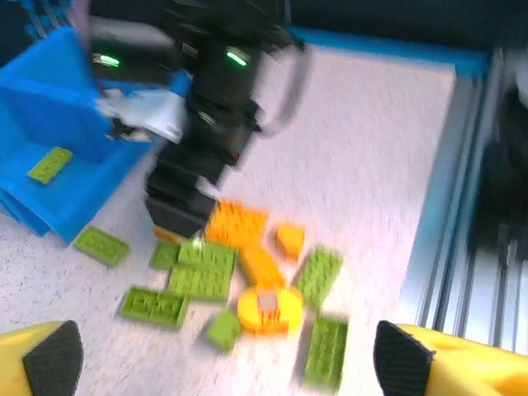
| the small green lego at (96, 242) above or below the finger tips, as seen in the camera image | above |
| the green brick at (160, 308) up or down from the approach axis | down |
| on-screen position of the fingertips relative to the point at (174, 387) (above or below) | above |
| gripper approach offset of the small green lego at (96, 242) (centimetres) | 32.0 |
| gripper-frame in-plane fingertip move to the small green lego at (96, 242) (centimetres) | 16.2 to the left / 18.1 down |
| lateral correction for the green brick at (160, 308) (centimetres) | 7.0 to the left |
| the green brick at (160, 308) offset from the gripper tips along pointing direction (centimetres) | 23.1 |
